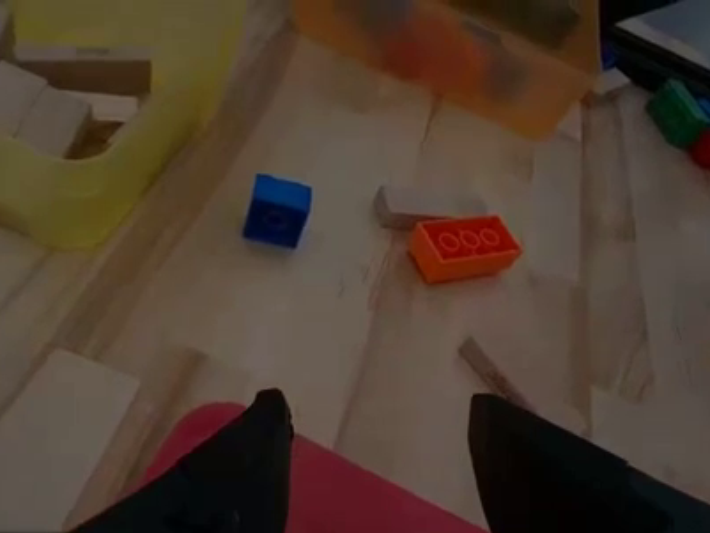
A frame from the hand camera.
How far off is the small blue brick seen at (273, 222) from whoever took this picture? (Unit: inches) approx. 12.4 inches
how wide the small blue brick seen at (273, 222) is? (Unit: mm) approx. 31 millimeters
